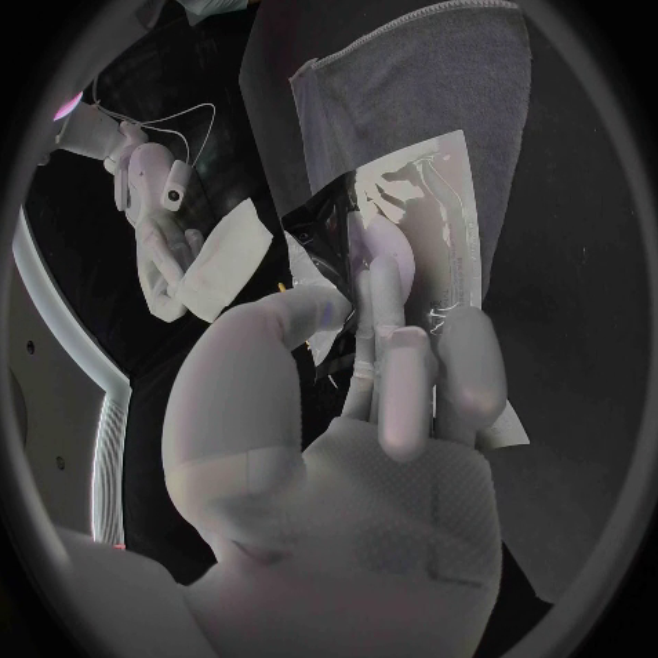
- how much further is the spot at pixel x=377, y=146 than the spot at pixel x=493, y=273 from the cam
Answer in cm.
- 4 centimetres
